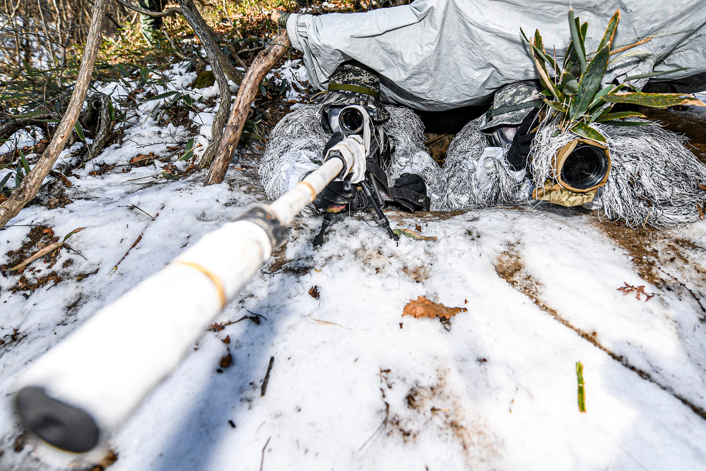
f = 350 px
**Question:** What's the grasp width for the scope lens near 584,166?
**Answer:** 0.107 m.

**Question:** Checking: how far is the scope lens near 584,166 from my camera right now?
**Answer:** 0.958 m.

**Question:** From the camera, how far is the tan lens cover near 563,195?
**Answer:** 0.959 m.

